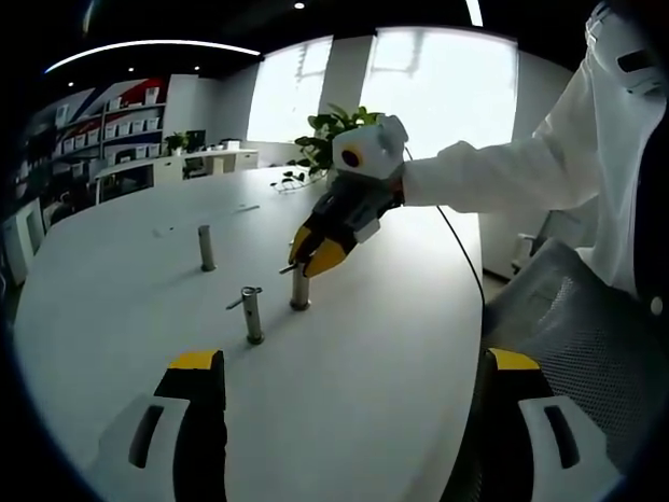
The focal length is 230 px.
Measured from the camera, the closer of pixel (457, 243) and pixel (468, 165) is pixel (468, 165).
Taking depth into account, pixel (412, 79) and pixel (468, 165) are 99.9 inches apart.
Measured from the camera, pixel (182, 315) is 8.7 inches away.
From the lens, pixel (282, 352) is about 8.2 inches away.
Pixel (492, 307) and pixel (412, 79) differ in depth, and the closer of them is pixel (492, 307).
